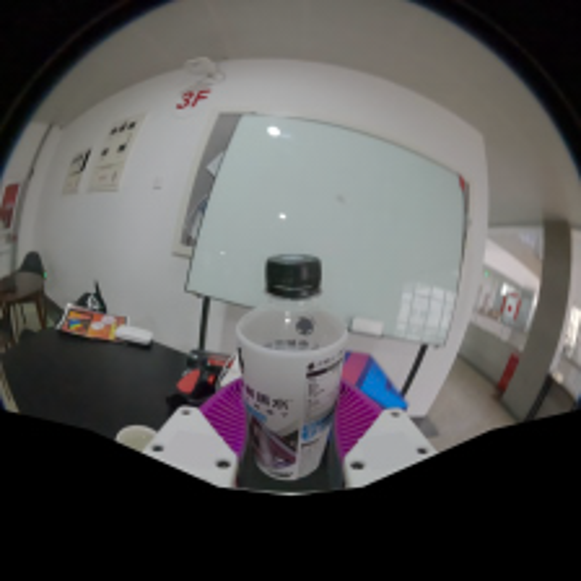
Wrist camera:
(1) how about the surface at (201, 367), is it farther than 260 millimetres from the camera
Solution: Yes.
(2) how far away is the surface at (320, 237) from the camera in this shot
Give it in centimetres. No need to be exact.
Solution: 87 centimetres.
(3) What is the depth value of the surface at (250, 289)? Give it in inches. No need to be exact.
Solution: 35 inches.
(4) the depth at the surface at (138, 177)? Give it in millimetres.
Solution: 1239 millimetres.
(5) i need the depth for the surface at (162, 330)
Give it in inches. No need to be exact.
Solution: 57 inches.
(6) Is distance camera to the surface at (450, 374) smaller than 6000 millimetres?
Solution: Yes.
